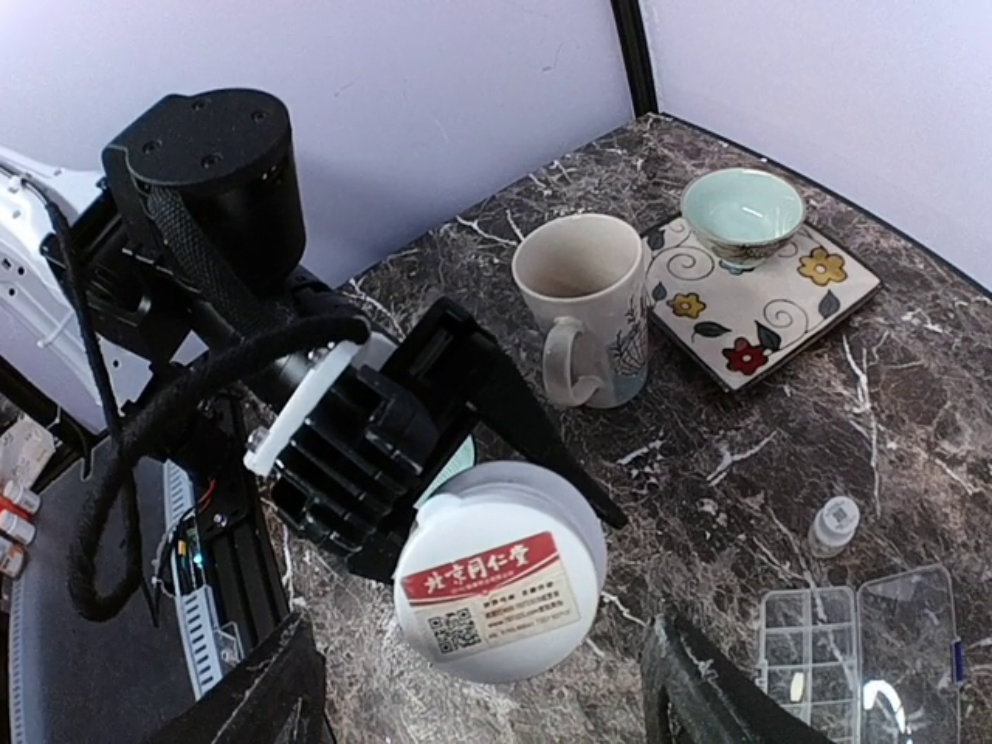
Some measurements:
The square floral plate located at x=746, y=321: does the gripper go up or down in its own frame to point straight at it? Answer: down
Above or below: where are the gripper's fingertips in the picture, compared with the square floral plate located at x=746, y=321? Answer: below
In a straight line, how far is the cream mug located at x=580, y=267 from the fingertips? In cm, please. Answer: about 33.8 centimetres
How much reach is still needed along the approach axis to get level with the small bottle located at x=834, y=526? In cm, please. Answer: about 14.0 centimetres
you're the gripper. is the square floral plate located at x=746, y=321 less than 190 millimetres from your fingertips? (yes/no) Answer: no
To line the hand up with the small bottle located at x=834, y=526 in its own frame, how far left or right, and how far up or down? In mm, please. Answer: 216 millimetres to the right / 113 millimetres down
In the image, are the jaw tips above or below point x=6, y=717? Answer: above
